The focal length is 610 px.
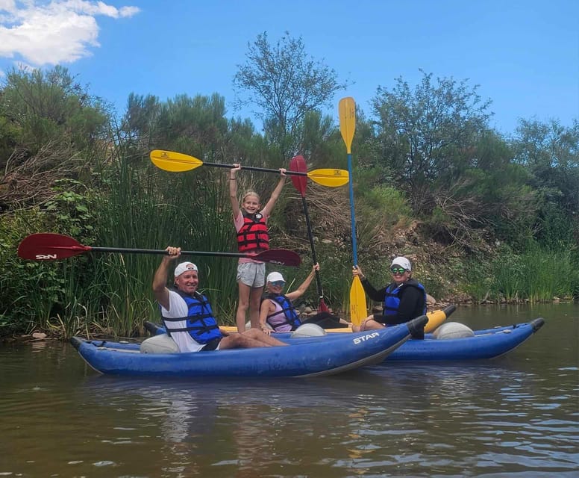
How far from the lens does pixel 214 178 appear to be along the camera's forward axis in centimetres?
717

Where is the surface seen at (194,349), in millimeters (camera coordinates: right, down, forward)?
(-713, 831, 4547)

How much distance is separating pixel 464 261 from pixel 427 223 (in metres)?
1.24

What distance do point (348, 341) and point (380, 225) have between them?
23.4ft

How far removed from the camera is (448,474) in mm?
2312

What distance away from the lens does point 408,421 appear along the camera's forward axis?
3.09m

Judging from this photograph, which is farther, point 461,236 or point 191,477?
point 461,236

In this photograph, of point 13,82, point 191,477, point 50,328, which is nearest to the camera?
point 191,477

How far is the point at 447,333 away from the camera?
525 cm

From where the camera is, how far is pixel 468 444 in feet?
8.81

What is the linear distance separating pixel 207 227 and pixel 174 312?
2.53 meters

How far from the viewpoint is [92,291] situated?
6.32 metres

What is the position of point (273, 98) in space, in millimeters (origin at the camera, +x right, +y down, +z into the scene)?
(-407, -3569, 15391)

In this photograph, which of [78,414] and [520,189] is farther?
[520,189]

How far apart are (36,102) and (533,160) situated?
1331 cm

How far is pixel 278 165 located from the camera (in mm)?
10352

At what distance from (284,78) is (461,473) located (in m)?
14.0

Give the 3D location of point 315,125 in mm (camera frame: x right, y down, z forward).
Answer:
(479, -2118, 11289)

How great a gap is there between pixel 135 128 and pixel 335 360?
8.26m

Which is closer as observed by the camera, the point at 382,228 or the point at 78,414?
the point at 78,414

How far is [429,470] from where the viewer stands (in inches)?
92.6

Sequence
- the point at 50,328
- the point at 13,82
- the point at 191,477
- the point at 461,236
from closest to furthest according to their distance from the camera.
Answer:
the point at 191,477, the point at 50,328, the point at 13,82, the point at 461,236

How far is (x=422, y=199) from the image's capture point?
1503 centimetres
